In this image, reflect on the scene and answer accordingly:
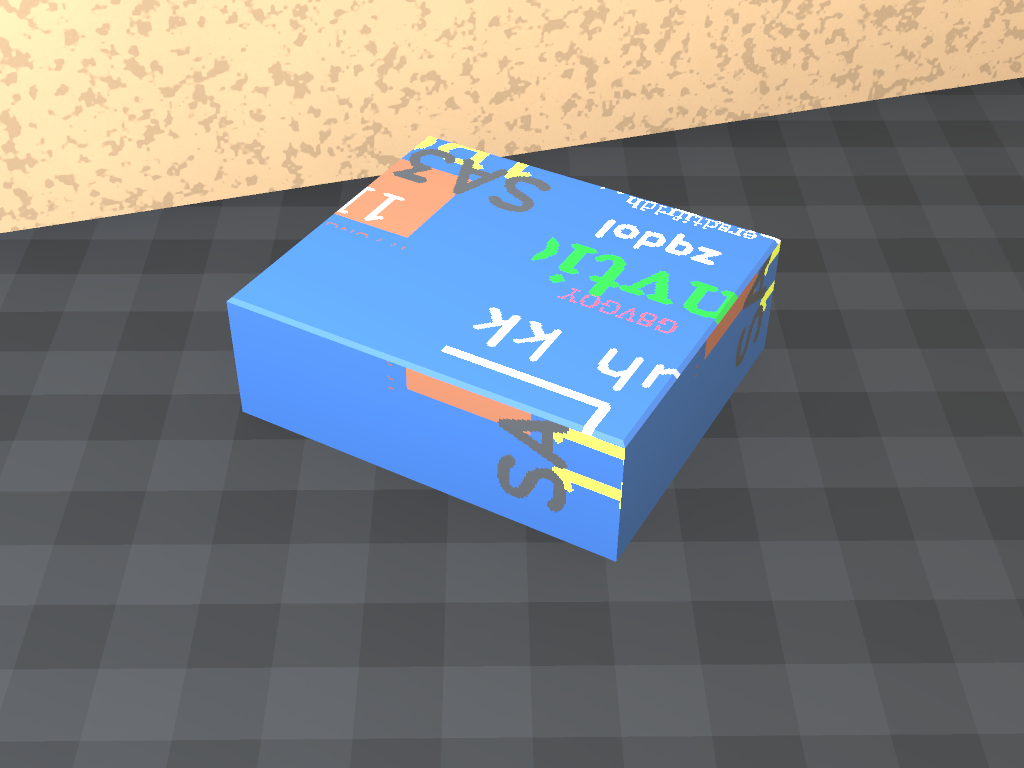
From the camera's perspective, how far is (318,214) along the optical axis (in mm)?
341

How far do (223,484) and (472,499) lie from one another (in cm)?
4.8

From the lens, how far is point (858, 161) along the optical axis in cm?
36.3

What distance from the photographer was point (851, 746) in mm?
223

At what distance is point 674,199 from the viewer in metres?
0.35

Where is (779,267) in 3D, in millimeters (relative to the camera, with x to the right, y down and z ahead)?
(61, -27, 326)

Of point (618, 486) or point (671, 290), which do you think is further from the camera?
point (671, 290)

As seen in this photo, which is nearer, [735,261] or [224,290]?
[735,261]

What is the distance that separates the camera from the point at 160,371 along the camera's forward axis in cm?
29.5

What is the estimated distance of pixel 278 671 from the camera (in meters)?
0.23

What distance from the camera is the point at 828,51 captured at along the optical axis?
368 mm

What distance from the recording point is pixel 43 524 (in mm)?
260

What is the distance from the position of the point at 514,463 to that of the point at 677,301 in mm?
45

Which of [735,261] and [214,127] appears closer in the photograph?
[735,261]

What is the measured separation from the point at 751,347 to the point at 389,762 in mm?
118

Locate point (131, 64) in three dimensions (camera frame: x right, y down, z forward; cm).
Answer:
(-8.4, -7.1, 31.4)

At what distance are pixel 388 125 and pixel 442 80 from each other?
1.7 cm
